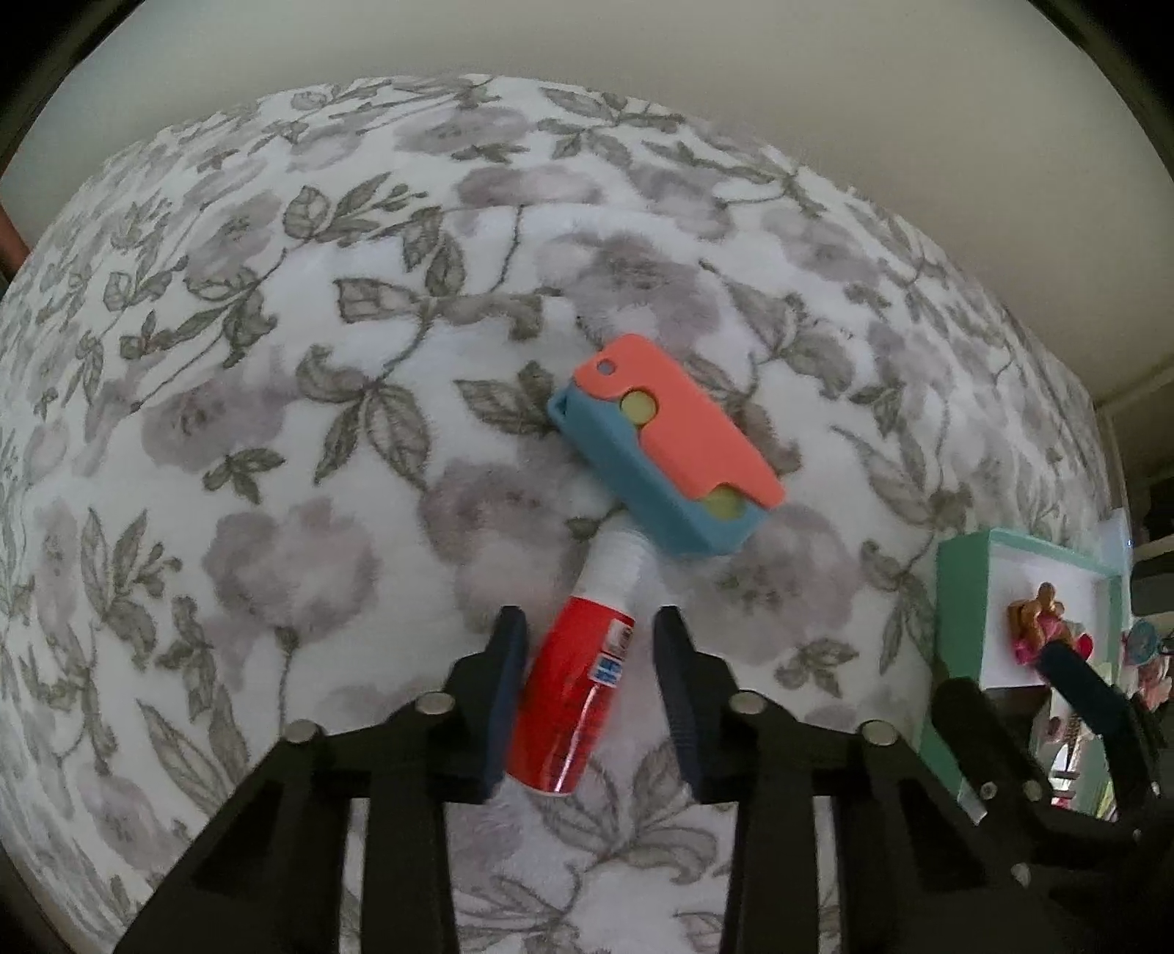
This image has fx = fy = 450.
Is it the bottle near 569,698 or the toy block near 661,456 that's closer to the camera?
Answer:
The bottle.
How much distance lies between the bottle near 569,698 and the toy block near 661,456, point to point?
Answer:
6.9 cm.
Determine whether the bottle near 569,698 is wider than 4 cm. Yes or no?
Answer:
No.
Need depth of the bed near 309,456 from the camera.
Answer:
12.8 cm.
